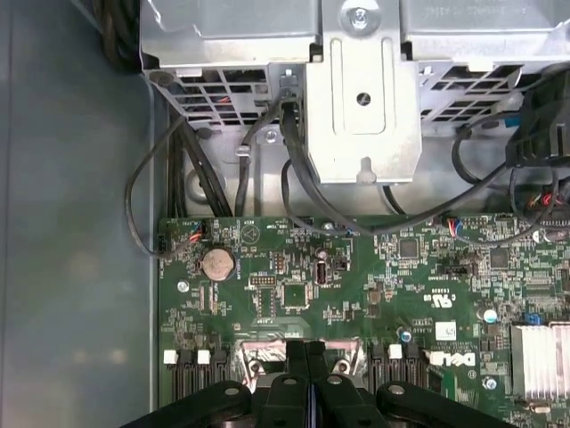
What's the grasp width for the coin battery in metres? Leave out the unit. 0.021
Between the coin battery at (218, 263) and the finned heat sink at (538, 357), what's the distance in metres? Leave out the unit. 0.204
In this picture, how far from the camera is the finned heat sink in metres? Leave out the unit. 0.213
